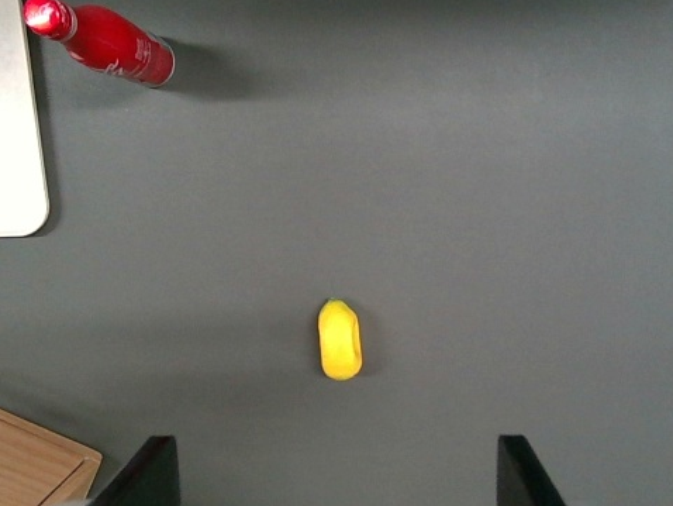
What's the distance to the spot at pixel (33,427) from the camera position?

approximately 63.3 centimetres

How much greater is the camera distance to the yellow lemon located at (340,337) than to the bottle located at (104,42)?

approximately 12.5 centimetres

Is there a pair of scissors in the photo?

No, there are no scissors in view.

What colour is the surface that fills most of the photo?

The surface is grey.

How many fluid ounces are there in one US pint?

There are 16 US fluid ounces in one US pint.

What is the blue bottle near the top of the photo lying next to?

The bottle is actually red, not blue, and it lies next to a pale object with a rounded corner.

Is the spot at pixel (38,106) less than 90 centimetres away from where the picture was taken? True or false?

true

